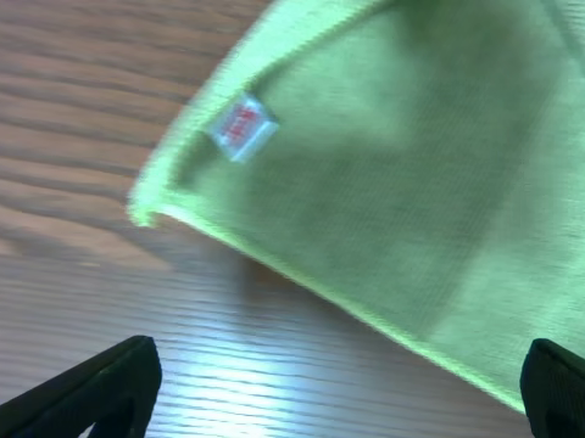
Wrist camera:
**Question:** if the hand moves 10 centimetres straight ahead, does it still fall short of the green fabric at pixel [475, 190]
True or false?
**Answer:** false

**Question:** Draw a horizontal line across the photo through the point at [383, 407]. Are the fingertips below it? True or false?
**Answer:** false

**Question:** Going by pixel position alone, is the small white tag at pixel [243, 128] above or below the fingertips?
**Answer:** above

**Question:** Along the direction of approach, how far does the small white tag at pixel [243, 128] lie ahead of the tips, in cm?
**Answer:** 8.4 centimetres

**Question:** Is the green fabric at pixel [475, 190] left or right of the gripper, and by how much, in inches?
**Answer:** right by 2.2 inches

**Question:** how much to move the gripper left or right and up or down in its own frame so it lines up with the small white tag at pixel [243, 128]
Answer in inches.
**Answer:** left by 1.4 inches and up by 1.4 inches

